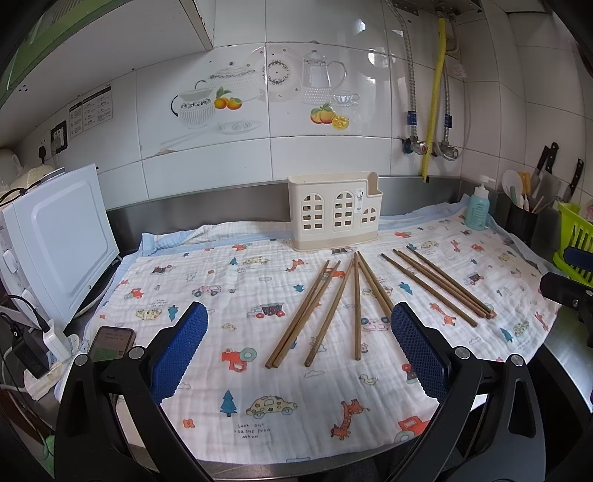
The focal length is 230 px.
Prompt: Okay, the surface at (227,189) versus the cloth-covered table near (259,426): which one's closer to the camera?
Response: the cloth-covered table near (259,426)

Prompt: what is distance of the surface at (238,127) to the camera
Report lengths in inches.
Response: 18.5 inches

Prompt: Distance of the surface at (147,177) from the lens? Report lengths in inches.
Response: 18.3 inches

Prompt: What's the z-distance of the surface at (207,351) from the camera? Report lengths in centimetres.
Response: 24.5 centimetres

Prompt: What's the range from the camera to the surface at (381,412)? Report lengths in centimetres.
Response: 17.0 centimetres

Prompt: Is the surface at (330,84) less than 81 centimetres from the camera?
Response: yes

